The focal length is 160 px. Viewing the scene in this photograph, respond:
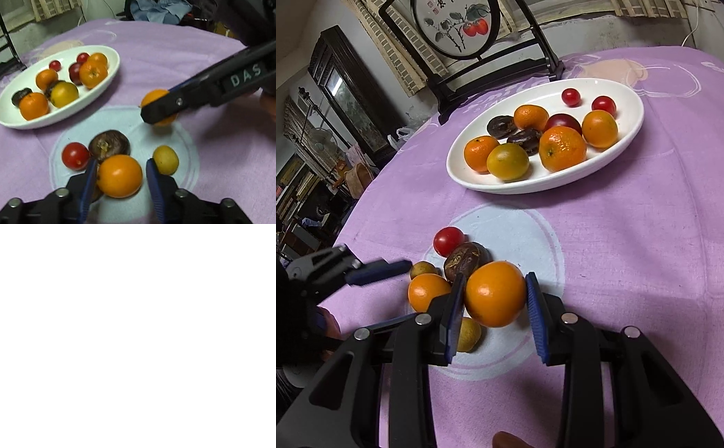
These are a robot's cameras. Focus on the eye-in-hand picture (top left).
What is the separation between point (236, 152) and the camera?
14.8cm

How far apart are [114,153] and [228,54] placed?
327 mm

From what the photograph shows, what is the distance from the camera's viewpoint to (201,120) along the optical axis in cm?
18.8

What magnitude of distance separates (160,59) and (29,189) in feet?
1.00

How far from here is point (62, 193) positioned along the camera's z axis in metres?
0.07

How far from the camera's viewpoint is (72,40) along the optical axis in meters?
0.48

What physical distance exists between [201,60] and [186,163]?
0.724 feet

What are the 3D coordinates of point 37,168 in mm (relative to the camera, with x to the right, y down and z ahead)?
(-119, 67, 158)

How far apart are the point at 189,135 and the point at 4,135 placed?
28.4 centimetres

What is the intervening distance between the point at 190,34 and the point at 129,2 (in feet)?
3.19

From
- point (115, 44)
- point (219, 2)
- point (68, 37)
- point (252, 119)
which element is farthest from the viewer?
point (68, 37)

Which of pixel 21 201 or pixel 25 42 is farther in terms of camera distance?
pixel 25 42

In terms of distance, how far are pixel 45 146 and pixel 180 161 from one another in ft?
0.54

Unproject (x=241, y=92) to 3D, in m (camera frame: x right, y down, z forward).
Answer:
(0.056, -0.011, 0.074)

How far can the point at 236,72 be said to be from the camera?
75mm

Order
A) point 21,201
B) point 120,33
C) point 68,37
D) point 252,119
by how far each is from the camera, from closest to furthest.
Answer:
point 21,201, point 252,119, point 120,33, point 68,37

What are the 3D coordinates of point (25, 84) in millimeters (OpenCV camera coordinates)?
(-248, -66, 297)

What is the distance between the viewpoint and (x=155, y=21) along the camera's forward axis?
1011mm

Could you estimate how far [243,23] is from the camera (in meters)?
0.10

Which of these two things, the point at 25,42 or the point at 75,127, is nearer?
the point at 75,127

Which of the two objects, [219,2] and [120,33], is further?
[120,33]

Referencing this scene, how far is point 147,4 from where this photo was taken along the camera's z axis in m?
1.08

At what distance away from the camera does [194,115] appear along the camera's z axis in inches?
7.72
